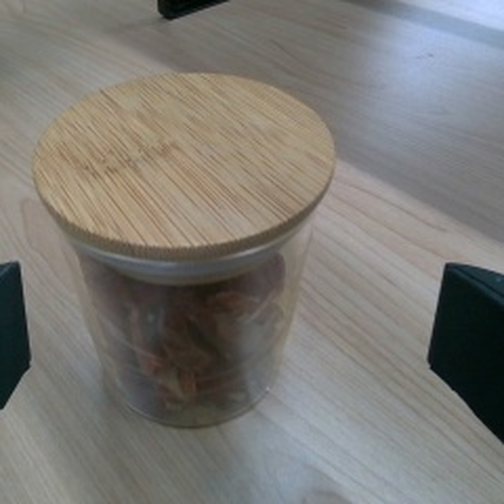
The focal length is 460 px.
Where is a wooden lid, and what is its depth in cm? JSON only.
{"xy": [183, 164], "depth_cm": 10.7}
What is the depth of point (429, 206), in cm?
22.1
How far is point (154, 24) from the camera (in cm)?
35.7
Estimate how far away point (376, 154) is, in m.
0.247
